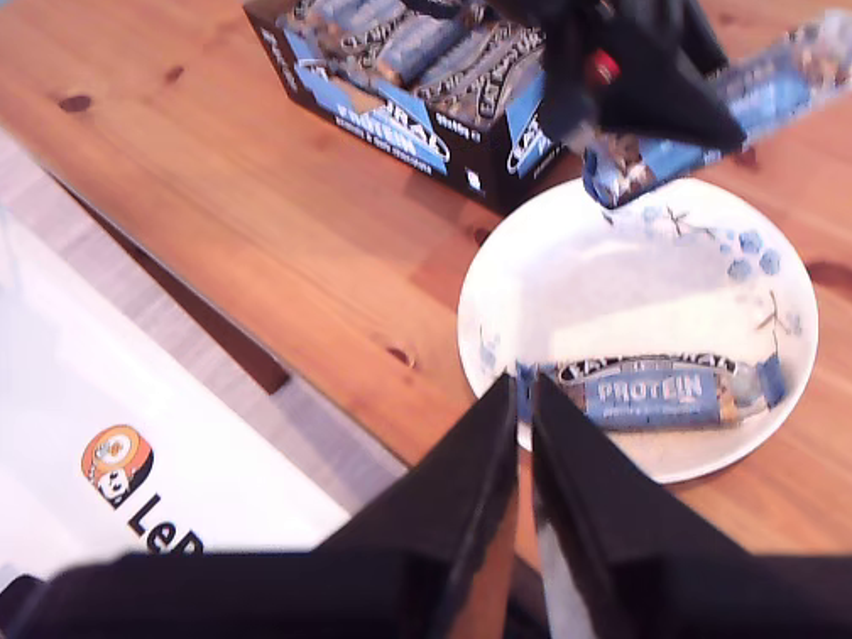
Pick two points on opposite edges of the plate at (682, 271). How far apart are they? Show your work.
Physical span ~ 19.2 cm
Opposite edges: (488, 239), (803, 388)
Apparent span = sqrt((803 - 488)**2 + (388 - 239)**2) = 348 px
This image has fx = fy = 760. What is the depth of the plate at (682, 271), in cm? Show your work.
Distance from the camera = focal length * physical span / apparent span = 760 * 19.2 / 348 = 41.9 cm
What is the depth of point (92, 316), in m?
0.501
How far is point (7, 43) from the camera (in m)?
0.719
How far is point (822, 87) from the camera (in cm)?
28.6
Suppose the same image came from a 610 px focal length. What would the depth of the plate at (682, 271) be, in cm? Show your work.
Distance from the camera = focal length * physical span / apparent span = 610 * 19.2 / 348 = 33.7 cm
